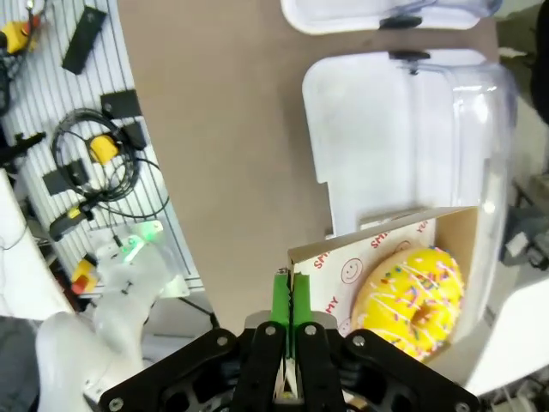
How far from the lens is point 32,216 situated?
0.709 meters

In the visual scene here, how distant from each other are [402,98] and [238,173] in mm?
283

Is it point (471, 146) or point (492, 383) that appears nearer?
point (471, 146)

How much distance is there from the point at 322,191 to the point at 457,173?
24.2 centimetres

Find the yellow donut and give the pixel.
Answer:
[411,296]

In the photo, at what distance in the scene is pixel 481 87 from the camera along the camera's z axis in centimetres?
39.6

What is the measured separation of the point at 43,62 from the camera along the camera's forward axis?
1.689 feet

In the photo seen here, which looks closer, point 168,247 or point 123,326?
point 123,326

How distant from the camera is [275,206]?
0.519m

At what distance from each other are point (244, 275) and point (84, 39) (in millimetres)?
601

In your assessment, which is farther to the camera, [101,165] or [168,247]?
[168,247]

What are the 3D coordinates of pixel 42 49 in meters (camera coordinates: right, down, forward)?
(-0.550, -0.379, 0.499)

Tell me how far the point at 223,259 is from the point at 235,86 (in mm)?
310

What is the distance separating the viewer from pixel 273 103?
440 mm

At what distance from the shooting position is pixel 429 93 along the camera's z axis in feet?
1.370

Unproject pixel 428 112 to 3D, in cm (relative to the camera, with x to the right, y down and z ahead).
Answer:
(23.3, -15.6, 43.2)

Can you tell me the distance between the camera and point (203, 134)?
463 millimetres

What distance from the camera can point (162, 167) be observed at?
19.24 inches
